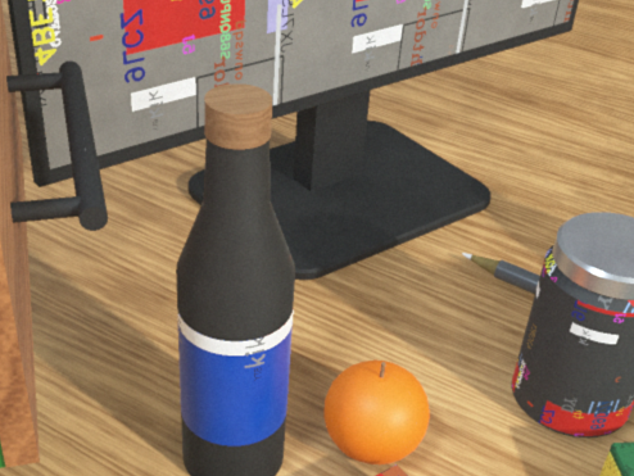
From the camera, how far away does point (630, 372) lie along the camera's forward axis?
1.747ft

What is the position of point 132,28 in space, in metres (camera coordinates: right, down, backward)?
(-0.115, -0.130, -0.574)

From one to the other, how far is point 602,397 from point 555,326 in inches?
2.11

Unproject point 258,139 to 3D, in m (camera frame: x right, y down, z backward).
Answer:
(-0.026, -0.043, -0.404)

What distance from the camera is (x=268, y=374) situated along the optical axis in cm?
46.8

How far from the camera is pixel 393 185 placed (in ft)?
2.568

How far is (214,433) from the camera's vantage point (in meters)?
0.485

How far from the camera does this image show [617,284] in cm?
49.7

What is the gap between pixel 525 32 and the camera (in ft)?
2.700

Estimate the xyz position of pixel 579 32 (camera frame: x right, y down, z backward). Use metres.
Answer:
(0.314, -0.245, -1.120)

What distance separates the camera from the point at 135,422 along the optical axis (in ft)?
1.809

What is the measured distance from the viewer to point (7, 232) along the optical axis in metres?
0.307

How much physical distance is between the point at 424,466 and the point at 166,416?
0.526 feet

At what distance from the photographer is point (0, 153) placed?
1.065 feet
